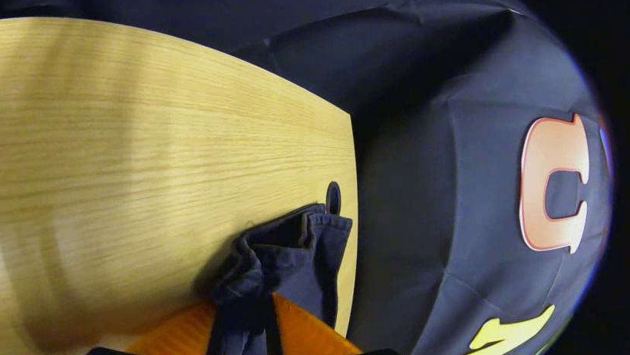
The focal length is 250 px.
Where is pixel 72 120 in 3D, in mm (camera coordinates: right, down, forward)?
(-93, -30, 59)

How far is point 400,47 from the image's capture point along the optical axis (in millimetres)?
418

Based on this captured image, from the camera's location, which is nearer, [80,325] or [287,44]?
[80,325]

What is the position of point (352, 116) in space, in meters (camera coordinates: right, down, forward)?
(0.081, -0.139, 0.484)

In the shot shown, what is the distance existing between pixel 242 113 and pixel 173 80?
6.2 cm

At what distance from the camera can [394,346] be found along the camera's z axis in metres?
0.443

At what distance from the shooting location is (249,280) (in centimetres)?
12.4

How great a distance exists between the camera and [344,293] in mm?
423

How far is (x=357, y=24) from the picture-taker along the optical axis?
1.343ft

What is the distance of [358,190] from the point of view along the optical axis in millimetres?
491

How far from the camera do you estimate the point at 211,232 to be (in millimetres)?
131

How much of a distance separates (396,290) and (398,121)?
376 mm

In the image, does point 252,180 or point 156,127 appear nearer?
point 156,127

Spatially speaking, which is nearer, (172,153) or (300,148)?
(172,153)

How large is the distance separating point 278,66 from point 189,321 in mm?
567

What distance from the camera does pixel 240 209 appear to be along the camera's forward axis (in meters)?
0.158

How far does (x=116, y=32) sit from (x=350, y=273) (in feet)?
1.661
